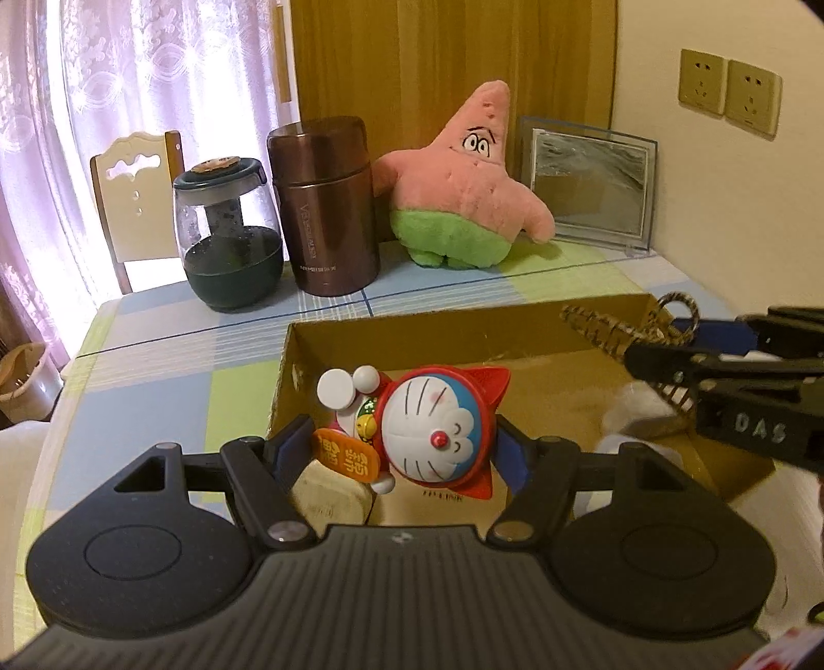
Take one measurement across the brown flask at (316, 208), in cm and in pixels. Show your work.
Physical size ≈ 10.5 cm
Opposite edges: (279, 214), (373, 200)
Size in pixels = sqrt((373 - 279)^2 + (214 - 200)^2) = 95 px
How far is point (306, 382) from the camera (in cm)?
31.3
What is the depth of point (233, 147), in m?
1.095
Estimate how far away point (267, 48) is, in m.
0.932
